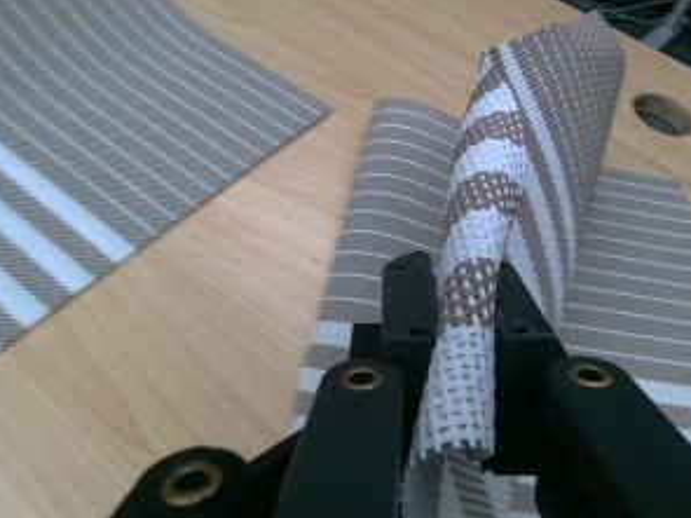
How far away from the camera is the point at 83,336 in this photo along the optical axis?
235mm

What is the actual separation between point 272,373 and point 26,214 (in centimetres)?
14.9

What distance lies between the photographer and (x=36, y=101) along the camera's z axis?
309mm

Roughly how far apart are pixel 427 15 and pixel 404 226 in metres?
0.22

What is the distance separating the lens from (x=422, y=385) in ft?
0.26

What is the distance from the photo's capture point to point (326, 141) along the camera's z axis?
313 mm

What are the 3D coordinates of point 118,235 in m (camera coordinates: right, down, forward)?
(-0.111, -0.012, 0.264)

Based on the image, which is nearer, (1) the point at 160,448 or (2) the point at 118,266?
(1) the point at 160,448

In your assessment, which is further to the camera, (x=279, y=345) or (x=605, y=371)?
(x=279, y=345)

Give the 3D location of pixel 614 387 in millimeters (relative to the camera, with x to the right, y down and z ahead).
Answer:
(36, 17, 64)

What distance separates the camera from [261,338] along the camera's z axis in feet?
0.78

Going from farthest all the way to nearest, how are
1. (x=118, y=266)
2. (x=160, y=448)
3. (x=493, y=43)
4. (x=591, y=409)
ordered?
(x=493, y=43), (x=118, y=266), (x=160, y=448), (x=591, y=409)

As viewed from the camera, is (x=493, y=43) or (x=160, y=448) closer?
(x=160, y=448)

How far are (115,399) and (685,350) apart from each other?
0.889 ft

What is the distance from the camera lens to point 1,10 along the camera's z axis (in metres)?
0.34

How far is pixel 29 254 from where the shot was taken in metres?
0.25

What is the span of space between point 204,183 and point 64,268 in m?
0.08

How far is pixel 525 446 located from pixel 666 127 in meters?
0.39

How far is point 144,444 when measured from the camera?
0.21 m

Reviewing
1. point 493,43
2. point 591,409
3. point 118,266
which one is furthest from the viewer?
point 493,43

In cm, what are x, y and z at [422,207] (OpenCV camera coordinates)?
(4.3, -2.9, 28.0)

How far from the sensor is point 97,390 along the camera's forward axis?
0.22 m

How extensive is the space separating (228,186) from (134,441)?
0.450 ft
